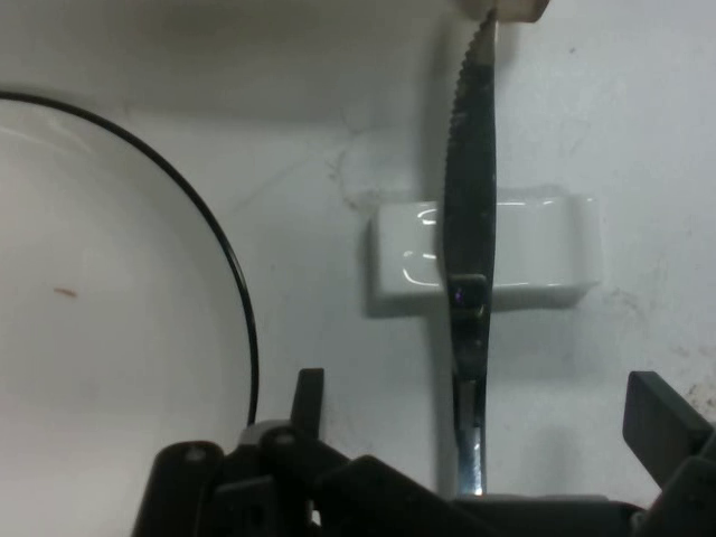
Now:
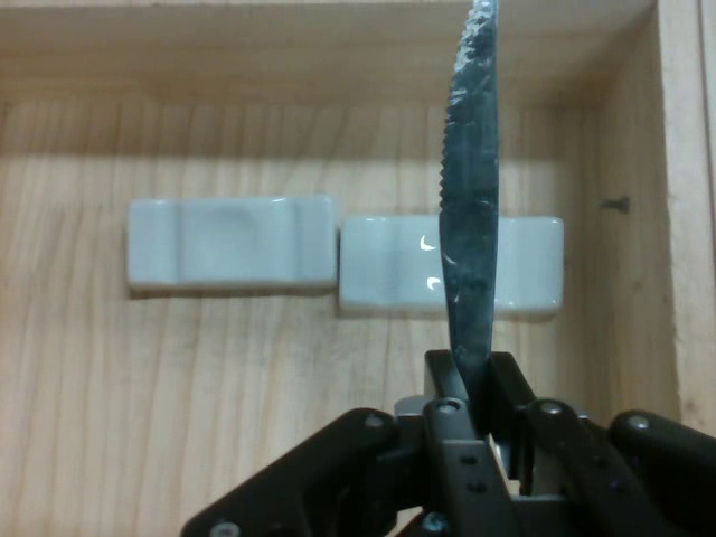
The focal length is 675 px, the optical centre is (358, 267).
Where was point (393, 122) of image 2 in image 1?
out of view
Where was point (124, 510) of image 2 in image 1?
out of view
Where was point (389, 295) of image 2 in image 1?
out of view
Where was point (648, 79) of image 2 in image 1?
out of view
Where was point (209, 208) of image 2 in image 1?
out of view
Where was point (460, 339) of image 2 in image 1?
moved
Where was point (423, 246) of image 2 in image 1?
out of view
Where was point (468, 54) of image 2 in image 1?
moved
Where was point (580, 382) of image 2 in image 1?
out of view
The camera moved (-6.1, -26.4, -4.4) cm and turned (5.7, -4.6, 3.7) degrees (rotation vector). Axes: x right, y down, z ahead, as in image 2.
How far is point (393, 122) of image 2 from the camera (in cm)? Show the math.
Match in image 1: out of view, so can't triangulate
Estimated depth ≈ 36.3 cm
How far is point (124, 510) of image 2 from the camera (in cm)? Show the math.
Match in image 1: out of view, so can't triangulate
Estimated depth ≈ 33.0 cm
